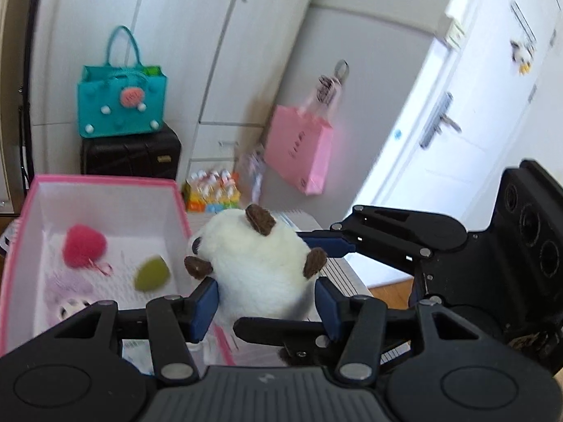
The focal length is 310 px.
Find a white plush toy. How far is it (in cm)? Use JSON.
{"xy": [258, 264], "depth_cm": 14.7}
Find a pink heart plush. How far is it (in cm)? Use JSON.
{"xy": [83, 245], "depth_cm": 35.5}
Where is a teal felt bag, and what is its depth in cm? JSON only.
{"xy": [121, 101], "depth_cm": 82.2}
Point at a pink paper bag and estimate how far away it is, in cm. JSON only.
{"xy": [299, 148], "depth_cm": 113.8}
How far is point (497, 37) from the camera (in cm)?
74.2
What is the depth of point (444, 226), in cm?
18.8
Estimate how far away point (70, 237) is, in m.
0.35
